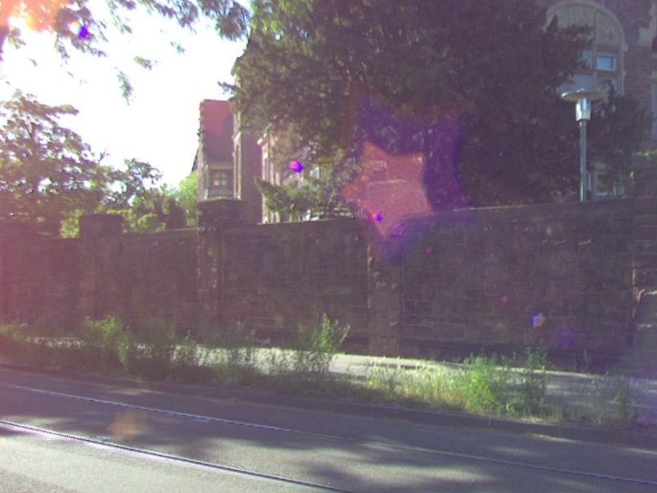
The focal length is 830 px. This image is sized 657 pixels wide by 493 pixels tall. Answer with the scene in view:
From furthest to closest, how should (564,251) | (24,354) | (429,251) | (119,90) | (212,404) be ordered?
(119,90) → (24,354) → (429,251) → (564,251) → (212,404)

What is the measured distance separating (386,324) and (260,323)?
336cm

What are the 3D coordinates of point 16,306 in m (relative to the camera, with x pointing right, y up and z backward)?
(-8.10, -1.56, -23.41)

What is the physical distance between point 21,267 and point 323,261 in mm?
11621

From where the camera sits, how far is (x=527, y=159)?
18268mm

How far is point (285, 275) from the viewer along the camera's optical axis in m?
15.3

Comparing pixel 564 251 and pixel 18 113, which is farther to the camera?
pixel 18 113

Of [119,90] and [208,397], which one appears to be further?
[119,90]

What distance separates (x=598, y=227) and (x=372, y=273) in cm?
417

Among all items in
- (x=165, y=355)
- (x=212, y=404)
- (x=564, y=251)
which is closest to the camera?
(x=212, y=404)

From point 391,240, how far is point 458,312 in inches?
67.9

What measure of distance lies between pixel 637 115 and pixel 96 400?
546 inches

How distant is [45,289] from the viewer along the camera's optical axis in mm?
22132

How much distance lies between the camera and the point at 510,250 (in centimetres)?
1171

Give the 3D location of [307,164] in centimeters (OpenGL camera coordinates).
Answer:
(-52, 224, -2384)

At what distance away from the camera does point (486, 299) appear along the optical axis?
1202 cm

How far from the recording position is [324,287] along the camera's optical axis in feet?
47.7

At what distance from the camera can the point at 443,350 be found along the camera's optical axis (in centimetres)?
1248

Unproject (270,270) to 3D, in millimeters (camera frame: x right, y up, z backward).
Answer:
(-1027, -445, -15707)

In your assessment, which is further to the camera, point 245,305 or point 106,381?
point 245,305

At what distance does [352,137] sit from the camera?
722 inches

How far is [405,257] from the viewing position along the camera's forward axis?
13.2 m

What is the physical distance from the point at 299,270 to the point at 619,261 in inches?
249
